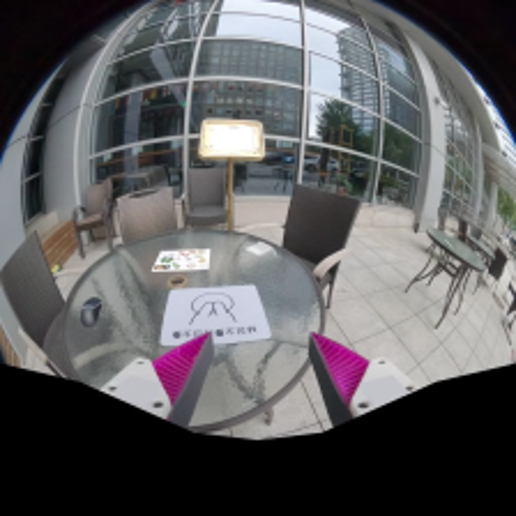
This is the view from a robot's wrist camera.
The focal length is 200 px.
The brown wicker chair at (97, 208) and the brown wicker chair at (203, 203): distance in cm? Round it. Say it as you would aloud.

One hundred seventy-three centimetres

